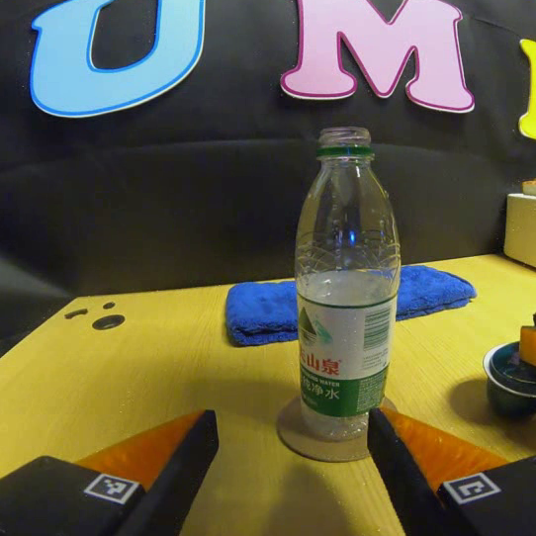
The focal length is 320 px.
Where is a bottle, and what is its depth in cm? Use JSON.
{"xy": [348, 235], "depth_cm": 14.8}
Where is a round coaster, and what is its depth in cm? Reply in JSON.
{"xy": [348, 450], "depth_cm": 18.4}
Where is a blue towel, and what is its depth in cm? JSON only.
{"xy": [260, 314], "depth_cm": 37.5}
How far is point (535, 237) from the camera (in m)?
0.47
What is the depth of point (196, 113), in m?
0.37
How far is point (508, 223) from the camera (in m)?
0.55
